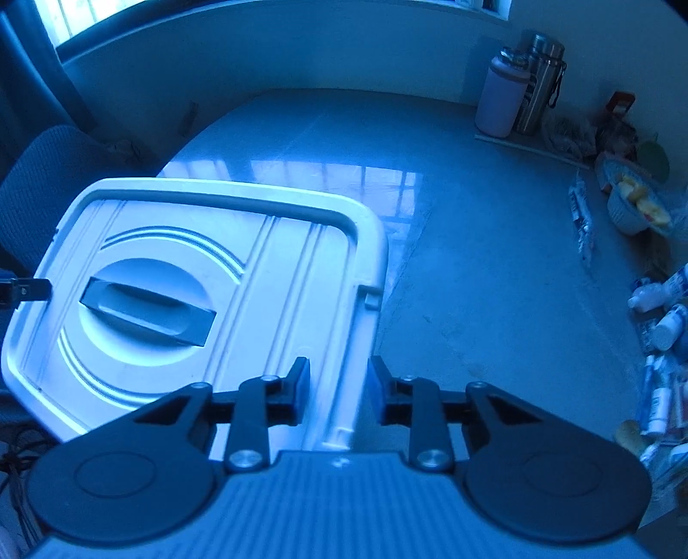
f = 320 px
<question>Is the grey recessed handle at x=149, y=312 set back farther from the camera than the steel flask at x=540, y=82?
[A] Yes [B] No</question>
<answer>[B] No</answer>
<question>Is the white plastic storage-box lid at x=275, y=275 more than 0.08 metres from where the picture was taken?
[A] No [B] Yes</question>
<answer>[B] Yes</answer>
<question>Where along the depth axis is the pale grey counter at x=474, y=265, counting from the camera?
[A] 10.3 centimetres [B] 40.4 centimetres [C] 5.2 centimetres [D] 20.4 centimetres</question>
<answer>[B] 40.4 centimetres</answer>
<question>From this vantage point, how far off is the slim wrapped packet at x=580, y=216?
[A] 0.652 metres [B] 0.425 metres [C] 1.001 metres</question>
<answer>[B] 0.425 metres</answer>
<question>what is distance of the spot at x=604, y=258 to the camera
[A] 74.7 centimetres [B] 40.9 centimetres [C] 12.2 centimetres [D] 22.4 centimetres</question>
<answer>[B] 40.9 centimetres</answer>
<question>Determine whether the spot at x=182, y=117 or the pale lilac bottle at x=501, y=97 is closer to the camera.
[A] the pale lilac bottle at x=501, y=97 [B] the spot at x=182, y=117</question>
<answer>[A] the pale lilac bottle at x=501, y=97</answer>
